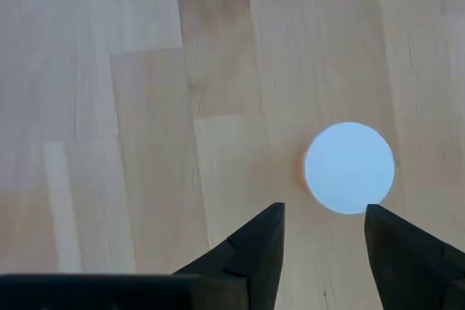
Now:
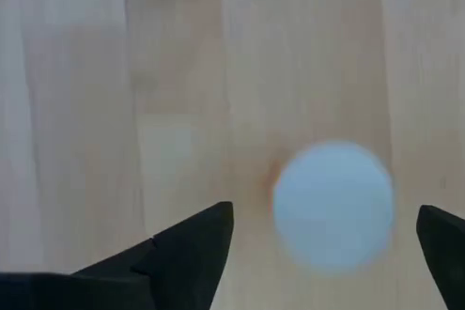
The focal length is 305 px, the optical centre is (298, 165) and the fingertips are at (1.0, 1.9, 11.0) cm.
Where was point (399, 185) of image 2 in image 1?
[404, 162]
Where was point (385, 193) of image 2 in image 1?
[390, 170]
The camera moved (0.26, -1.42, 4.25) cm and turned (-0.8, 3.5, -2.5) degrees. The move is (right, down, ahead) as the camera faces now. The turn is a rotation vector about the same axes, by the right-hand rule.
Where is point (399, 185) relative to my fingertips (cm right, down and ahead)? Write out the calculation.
Match in image 1: (404, 162)
Lens distortion: small
Without the rotation = (404, 162) rotated by (0.8, -3.5, 2.5) degrees = (384, 162)
Parallax in y = 162 - 185 = -23 px
Pixels from centre = 162 - 165 = -3 px
Depth = (focal length × move down - pixels from centre × move ahead) / parallax = (305 × (-1.42) - (-3) × 4.25) / (-23) = (-433.1 - (-12.75)) / (-23) = -420.35 / (-23) = 18.3 cm
Right of the camera = (x - centre x) × depth / focal length = (399 - 298) × 18.3 / 305 = 6.1 cm
Down from the camera = (y - centre y) × depth / focal length = (185 - 165) × 18.3 / 305 = 1.2 cm
Offset = (right, down, depth) - fingertips = (6.1, 1.2, 18.3) - (1.0, 1.9, 11.0) = (5.1, -0.7, 7.3) cm
If I closed now, would that point be between the fingertips? no
